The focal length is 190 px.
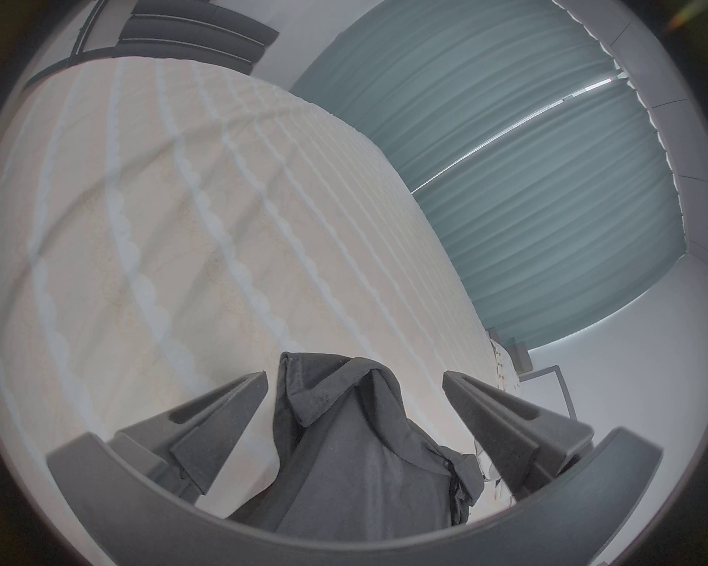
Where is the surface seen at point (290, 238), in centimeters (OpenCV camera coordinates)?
(-7.1, -5.0, 20.7)

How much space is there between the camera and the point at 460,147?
3.406 feet

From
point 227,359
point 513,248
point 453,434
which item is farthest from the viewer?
point 513,248

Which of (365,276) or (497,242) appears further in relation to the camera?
(497,242)

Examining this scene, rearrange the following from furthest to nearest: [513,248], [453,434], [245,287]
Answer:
[513,248] > [453,434] > [245,287]

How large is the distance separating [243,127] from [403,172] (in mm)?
1347

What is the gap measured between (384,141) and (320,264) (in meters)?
1.503

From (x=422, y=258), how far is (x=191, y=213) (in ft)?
1.911

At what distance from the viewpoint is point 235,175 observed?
177 millimetres

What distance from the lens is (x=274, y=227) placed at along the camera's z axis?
0.641 feet

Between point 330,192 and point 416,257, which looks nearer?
point 330,192

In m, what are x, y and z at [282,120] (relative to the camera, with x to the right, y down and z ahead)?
(-0.146, -0.337, 0.307)

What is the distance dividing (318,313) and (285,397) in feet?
0.288

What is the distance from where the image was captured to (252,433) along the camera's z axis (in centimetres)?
10.2

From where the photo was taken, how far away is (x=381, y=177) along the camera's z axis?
67.3cm

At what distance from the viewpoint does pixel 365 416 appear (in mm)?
175

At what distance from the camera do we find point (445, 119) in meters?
0.995

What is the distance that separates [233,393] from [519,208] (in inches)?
63.80

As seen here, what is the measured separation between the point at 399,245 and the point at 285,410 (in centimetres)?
42.7

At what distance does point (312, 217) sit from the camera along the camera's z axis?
25.1 centimetres

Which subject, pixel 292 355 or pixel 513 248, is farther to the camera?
pixel 513 248

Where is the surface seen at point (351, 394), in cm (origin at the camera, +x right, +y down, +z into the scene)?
(-0.2, 11.3, 17.8)

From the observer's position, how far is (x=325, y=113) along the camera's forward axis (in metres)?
0.556
